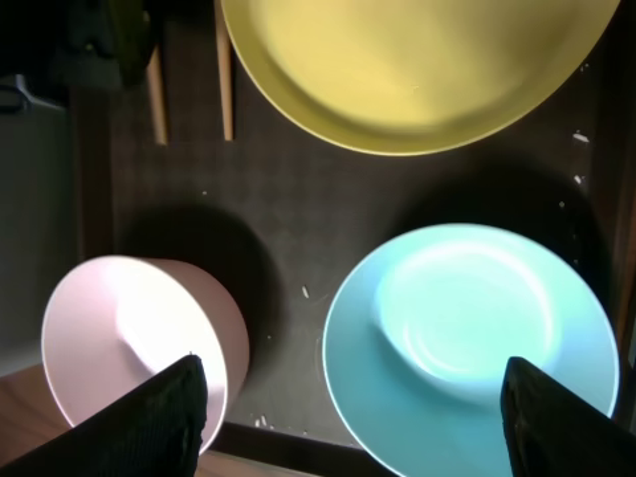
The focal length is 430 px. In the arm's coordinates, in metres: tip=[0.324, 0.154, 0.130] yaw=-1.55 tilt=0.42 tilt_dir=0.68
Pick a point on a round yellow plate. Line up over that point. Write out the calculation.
Round yellow plate: pixel (400, 77)
Going straight down, the gripper lands at: (417, 278)
Gap right in the image ≈ -0.009 m
Gap up in the image ≈ 0.101 m
Image right, in the arm's axes = (cos(yaw), sin(yaw)) = (cos(-1.55), sin(-1.55)) = (0.021, -1.000)
Image up, in the arm's axes = (-sin(yaw), cos(yaw)) = (1.000, 0.021)
Move = gap right · image right + gap up · image up = -0.009 · (0.021, -1.000) + 0.101 · (1.000, 0.021) = (0.101, 0.011) m
Goal = tip + move = (0.324, 0.154) + (0.101, 0.011) = (0.425, 0.165) m
Distance to move = √(0.101² + 0.011²) = 0.102 m
Already lined up (within 0.02 m)? 0.102 ≥ 0.02, so no
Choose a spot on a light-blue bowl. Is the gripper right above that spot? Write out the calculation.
Light-blue bowl: pixel (460, 298)
Going straight down, the gripper lands at: (417, 278)
Gap right in the image ≈ 0.023 m
Gap up in the image ≈ -0.008 m
Image right, in the arm's axes = (cos(yaw), sin(yaw)) = (cos(-1.55), sin(-1.55)) = (0.021, -1.000)
Image up, in the arm's axes = (-sin(yaw), cos(yaw)) = (1.000, 0.021)
Move = gap right · image right + gap up · image up = 0.023 · (0.021, -1.000) + (-0.008) · (1.000, 0.021) = (-0.008, -0.023) m
Goal = tip + move = (0.324, 0.154) + (-0.008, -0.023) = (0.316, 0.131) m
Distance to move = √((-0.008)² + (-0.023)²) = 0.024 m
Lined up (within 0.02 m)? 0.024 ≥ 0.02, so no
